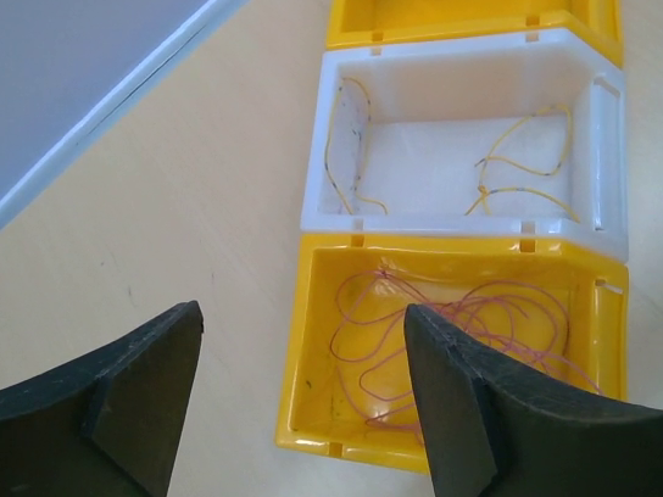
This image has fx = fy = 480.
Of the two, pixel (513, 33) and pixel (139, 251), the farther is pixel (139, 251).
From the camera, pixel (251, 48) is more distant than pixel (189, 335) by 29.5cm.
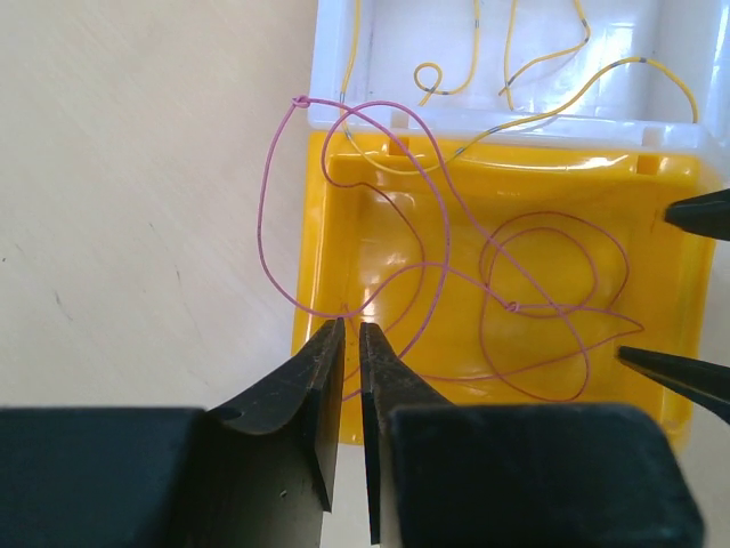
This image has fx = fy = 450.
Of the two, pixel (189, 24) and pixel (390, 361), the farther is pixel (189, 24).
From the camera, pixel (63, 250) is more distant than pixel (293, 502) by 19.8cm.
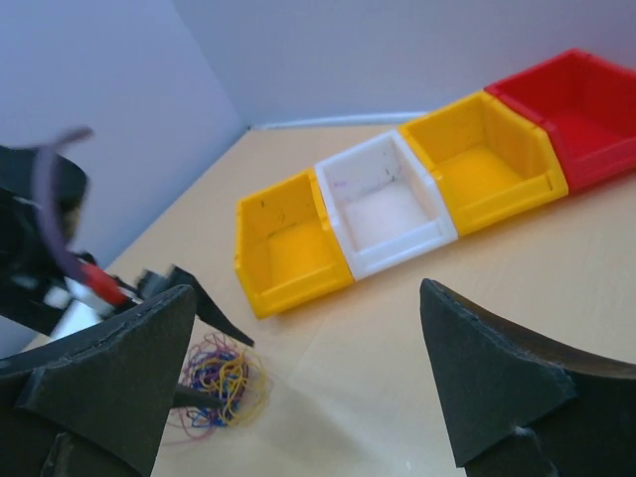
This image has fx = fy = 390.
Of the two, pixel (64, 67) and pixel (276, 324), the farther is pixel (64, 67).
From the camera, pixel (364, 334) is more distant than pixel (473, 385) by 30.8cm.
